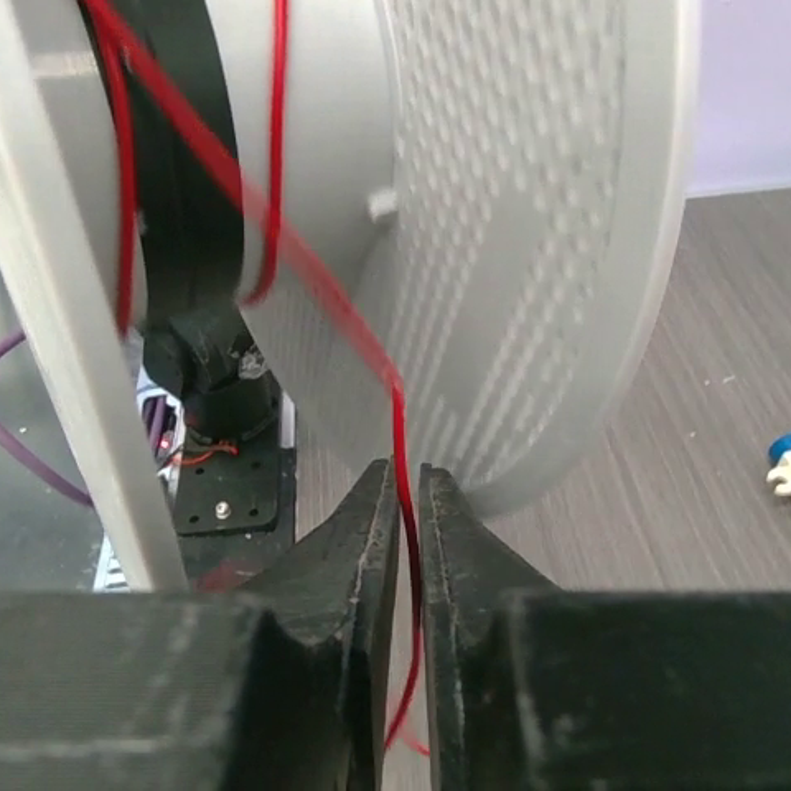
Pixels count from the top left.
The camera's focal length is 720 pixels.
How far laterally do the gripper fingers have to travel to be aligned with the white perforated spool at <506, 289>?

Probably 1.6 centimetres to the right.

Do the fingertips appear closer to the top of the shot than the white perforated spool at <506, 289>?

No.

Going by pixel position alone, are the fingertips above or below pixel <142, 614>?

The fingertips appear above pixel <142, 614> in the image.

